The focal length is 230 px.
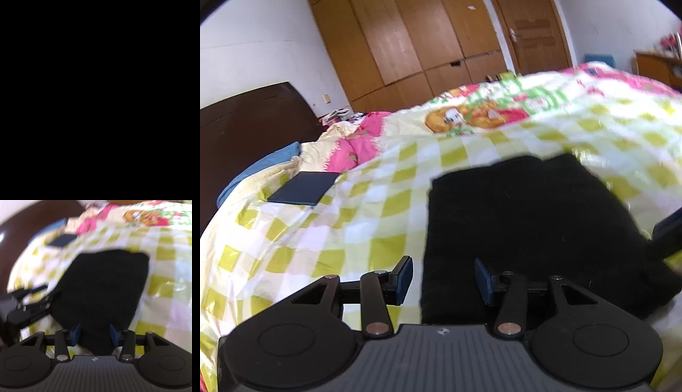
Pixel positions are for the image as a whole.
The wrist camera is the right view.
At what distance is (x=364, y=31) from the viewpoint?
157.2cm

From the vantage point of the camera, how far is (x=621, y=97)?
482 millimetres

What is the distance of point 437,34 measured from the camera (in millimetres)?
1658

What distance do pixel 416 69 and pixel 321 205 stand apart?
192.9 cm

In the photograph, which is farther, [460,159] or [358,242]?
[460,159]

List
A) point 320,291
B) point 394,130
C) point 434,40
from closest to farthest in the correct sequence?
point 320,291 → point 394,130 → point 434,40

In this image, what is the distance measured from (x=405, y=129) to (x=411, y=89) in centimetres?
146.8

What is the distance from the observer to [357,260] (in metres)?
0.288

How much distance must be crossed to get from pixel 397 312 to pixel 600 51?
9.892ft

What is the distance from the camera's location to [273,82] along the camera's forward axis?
3.082ft

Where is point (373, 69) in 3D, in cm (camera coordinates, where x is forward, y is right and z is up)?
(181.7, -68.7, 136.3)

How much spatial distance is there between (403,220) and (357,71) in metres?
2.176

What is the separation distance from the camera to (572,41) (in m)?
2.013

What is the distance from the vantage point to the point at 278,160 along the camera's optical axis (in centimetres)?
58.9

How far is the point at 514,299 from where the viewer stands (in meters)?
0.078

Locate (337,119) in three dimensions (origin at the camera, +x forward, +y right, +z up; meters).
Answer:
(1.339, -0.725, 0.615)
